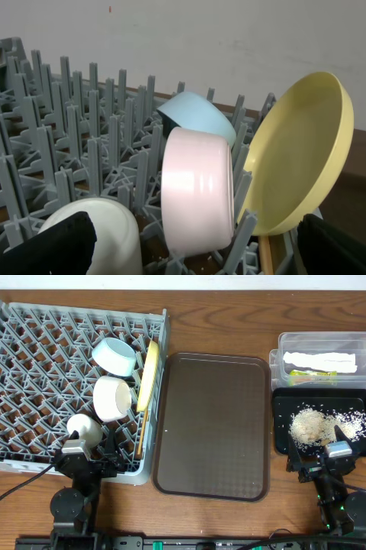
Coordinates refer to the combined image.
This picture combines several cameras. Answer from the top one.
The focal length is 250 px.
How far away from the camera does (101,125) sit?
1.401ft

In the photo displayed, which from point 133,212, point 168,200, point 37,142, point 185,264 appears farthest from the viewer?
point 37,142

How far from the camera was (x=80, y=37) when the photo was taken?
1.867 feet

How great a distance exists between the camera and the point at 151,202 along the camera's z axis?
304 mm

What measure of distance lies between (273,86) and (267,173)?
0.34 meters

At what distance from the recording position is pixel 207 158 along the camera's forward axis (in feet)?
0.65

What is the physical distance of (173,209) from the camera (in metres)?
0.18

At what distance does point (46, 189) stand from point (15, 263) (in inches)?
10.37

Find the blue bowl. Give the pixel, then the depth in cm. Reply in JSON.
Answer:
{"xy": [198, 118], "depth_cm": 28.9}

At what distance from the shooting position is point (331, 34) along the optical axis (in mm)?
516

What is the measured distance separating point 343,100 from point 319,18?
40.8 cm

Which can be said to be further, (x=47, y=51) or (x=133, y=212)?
(x=47, y=51)

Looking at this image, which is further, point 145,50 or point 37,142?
point 145,50

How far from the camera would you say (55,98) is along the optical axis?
1.210 ft

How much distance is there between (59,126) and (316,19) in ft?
1.77

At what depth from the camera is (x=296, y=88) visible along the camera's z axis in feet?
0.95

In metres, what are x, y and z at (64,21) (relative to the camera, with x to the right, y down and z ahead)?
(-0.259, -0.253, 0.554)

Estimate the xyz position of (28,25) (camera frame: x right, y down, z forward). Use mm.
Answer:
(-342, -250, 564)
